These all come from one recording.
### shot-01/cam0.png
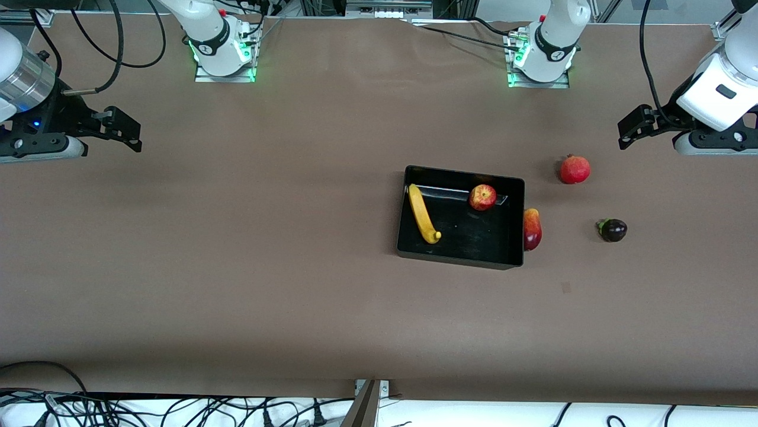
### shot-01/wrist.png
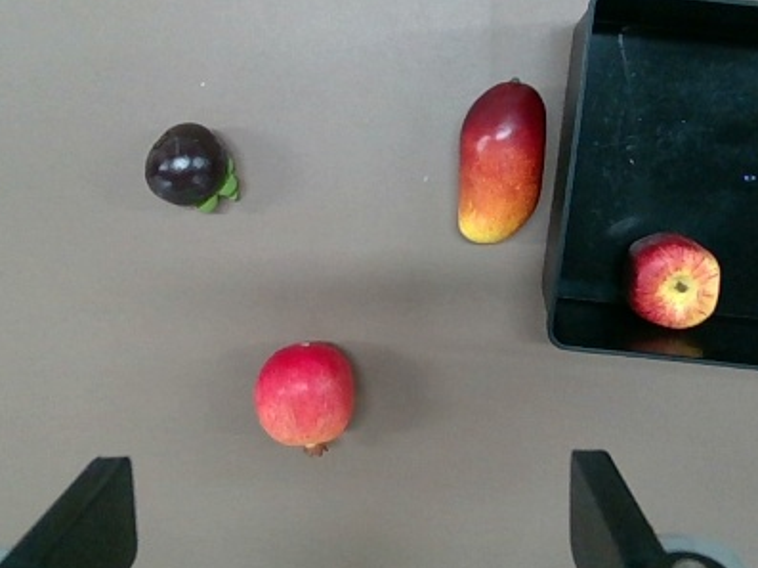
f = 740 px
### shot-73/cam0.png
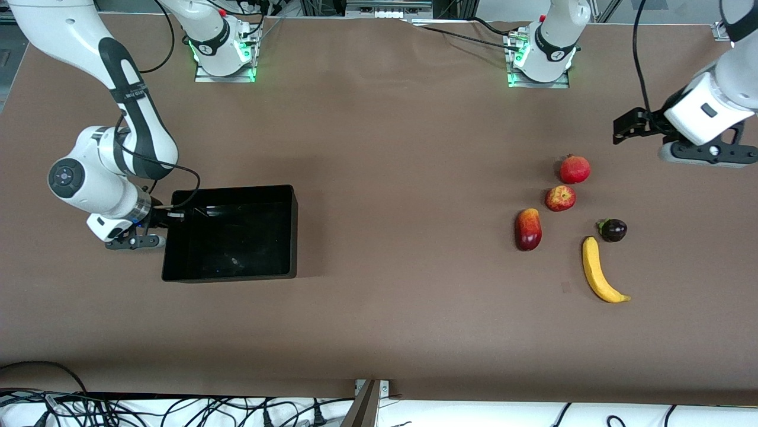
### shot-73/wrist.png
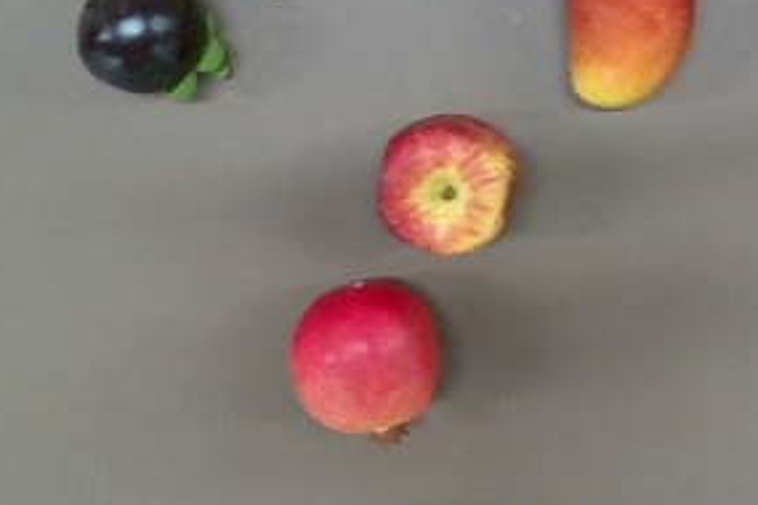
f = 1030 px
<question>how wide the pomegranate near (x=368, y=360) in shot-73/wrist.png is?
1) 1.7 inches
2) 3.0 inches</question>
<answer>2) 3.0 inches</answer>
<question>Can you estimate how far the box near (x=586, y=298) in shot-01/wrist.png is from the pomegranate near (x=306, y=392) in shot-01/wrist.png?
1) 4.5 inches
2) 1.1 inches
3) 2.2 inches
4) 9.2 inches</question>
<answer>4) 9.2 inches</answer>
